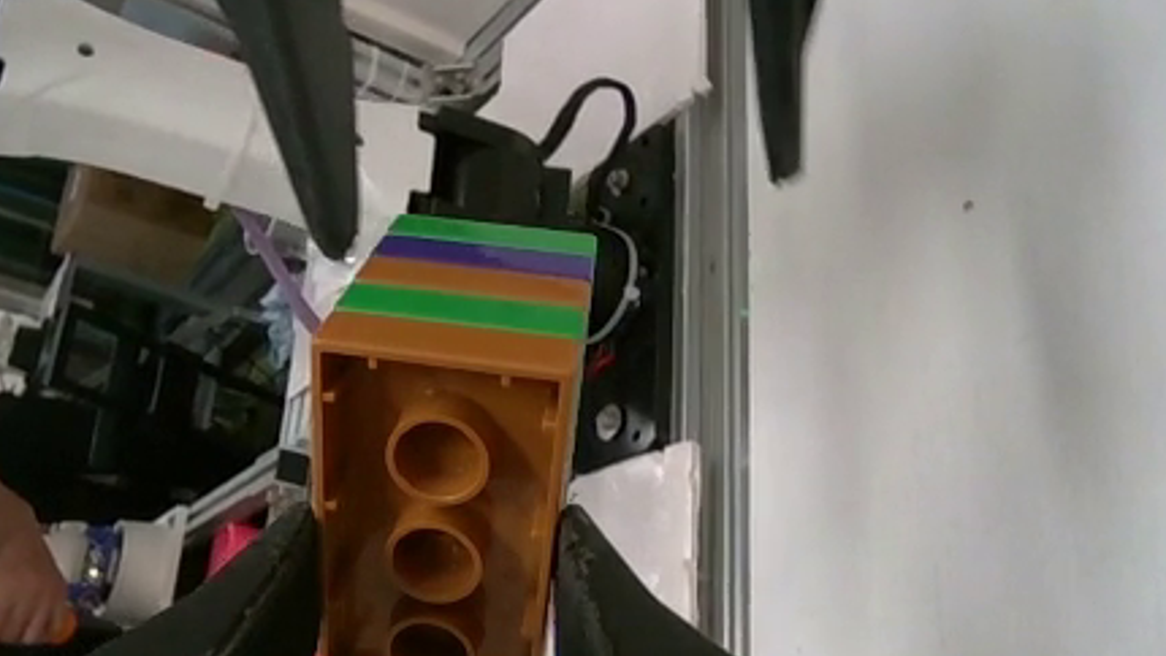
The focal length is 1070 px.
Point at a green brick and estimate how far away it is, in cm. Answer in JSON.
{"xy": [367, 299], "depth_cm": 13.8}
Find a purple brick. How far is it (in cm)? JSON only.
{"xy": [416, 250], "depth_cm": 15.3}
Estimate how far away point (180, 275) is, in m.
3.853
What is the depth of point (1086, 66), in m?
0.387
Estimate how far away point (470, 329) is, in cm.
13.2
